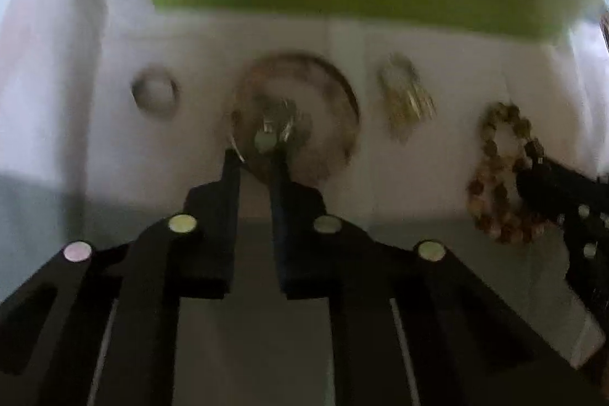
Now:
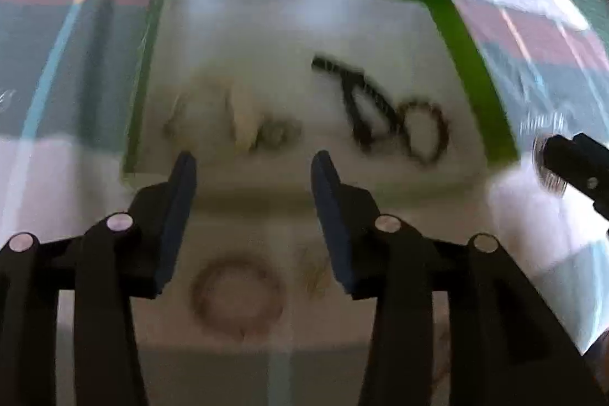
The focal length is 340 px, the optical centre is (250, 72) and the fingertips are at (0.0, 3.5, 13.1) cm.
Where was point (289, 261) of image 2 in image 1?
[362, 83]
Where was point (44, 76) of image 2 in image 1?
out of view
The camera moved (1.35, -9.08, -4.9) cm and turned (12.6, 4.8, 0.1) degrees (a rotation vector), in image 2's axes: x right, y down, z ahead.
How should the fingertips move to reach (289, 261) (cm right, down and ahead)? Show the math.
Same point in image 1: (362, 83)
Lens distortion: too large to triangulate
Depth by eye: about 20.4 cm
Right of the camera: about 2.6 cm
Down from the camera: about 12.8 cm
From the fingertips = (right, down, depth) - fingertips = (2.6, 12.8, 20.4) - (0.0, 3.5, 13.1) = (2.6, 9.3, 7.3) cm
Would closing now pinch that exact spot? no
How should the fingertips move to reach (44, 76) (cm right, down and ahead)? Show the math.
Same point in image 1: out of view, so can't triangulate
Depth by eye: about 25.8 cm
Right of the camera: about -18.0 cm
Down from the camera: about 0.3 cm
From the fingertips = (right, down, depth) - fingertips = (-18.0, 0.3, 25.8) - (0.0, 3.5, 13.1) = (-18.0, -3.2, 12.7) cm
Would closing now pinch that exact spot? no
